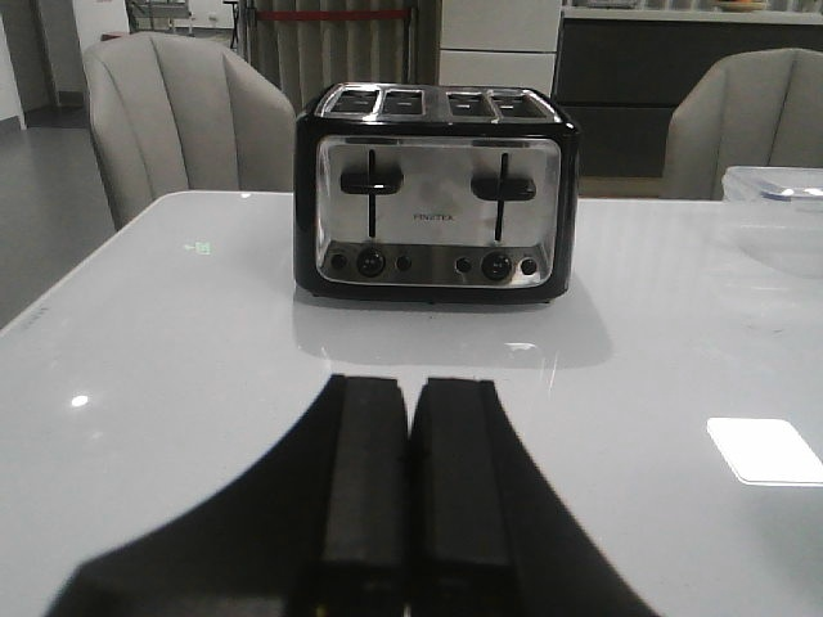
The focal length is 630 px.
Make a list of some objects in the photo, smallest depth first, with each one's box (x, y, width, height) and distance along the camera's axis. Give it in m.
1. black and silver toaster: [294, 84, 285, 218], 0.558 m
2. beige chair: [84, 32, 210, 196], 1.484 m
3. beige chair: [661, 49, 162, 150], 1.615 m

